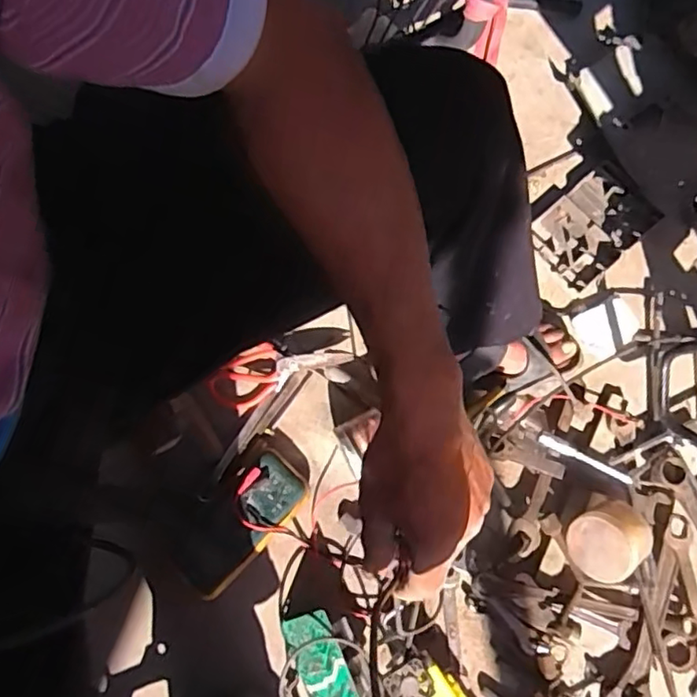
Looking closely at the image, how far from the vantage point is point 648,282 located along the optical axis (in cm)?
90.6

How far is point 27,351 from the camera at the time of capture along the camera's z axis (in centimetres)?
35.5

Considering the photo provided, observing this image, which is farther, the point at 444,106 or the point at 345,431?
the point at 345,431

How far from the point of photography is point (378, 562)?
0.409 metres

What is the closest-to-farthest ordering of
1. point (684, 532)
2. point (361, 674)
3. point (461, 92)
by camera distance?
point (461, 92)
point (361, 674)
point (684, 532)

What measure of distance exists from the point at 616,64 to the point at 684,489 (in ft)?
2.268

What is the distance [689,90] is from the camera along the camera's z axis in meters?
0.968

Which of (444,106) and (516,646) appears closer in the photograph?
(444,106)

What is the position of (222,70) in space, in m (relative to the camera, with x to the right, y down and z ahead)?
(-0.066, -0.145, 0.314)

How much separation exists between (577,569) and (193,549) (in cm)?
49.1

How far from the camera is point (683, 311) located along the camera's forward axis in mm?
896

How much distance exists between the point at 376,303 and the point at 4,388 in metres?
0.218

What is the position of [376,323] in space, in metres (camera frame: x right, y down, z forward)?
(0.018, -0.015, 0.374)

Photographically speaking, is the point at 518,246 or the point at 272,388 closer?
the point at 518,246

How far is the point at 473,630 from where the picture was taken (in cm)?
77.4

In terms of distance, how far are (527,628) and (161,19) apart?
2.546 ft

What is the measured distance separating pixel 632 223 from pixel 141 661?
0.924 metres

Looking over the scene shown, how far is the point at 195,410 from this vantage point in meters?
0.844

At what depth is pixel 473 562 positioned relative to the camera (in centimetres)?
79.1

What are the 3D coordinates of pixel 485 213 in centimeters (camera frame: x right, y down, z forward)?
(12.1, -11.8, 52.5)

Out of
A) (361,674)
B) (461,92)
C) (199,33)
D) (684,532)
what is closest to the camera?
(199,33)

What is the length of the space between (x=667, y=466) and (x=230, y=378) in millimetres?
612

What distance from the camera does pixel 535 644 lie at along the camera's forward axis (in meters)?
0.765
